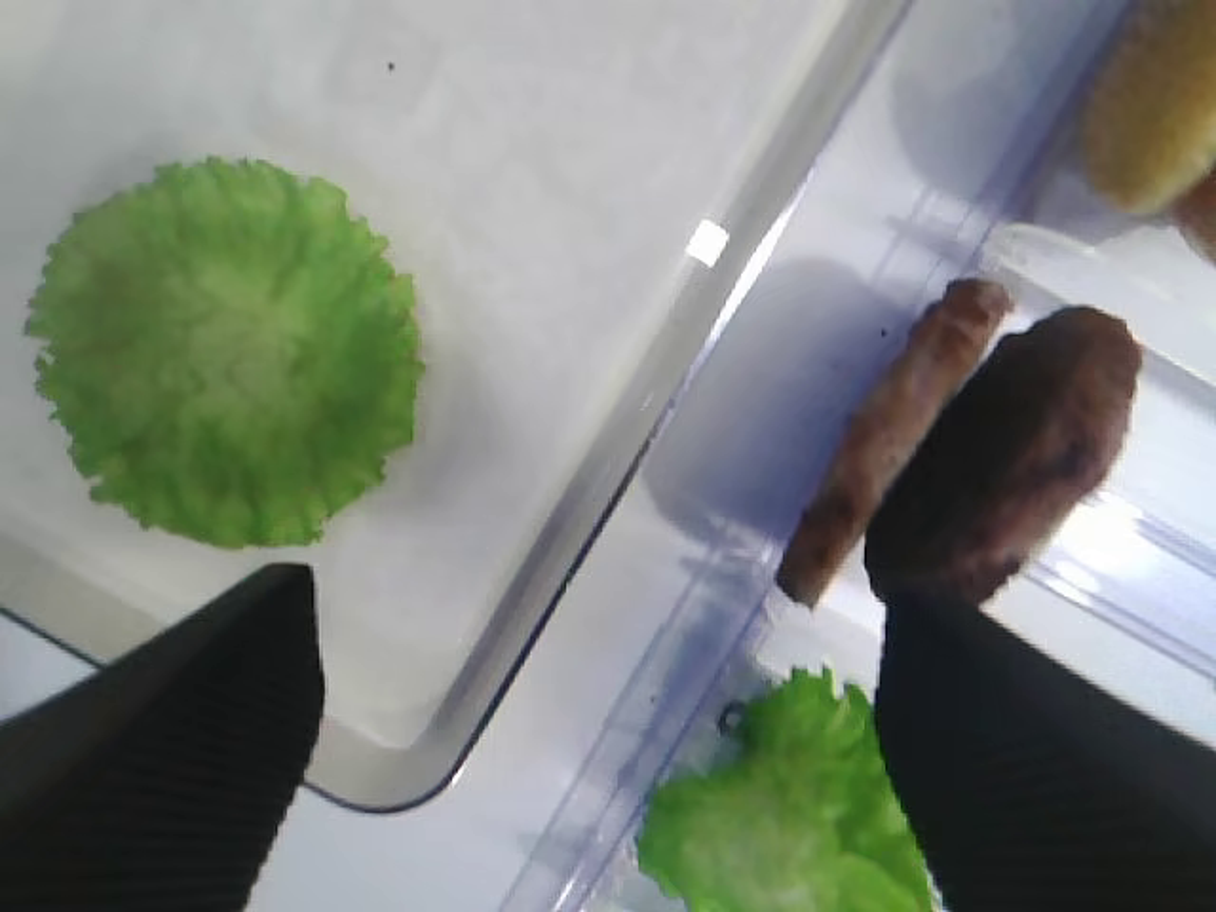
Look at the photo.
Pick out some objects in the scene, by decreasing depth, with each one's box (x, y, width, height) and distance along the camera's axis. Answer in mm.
- white tray: [0, 0, 902, 808]; 282 mm
- clear plastic container: [504, 0, 712, 912]; 277 mm
- green lettuce: [27, 158, 395, 389]; 275 mm
- green lettuce: [636, 669, 297, 243]; 234 mm
- yellow bread bun: [1081, 0, 135, 215]; 208 mm
- brown sausage: [777, 279, 236, 327]; 202 mm
- brown sausage: [864, 308, 278, 298]; 197 mm

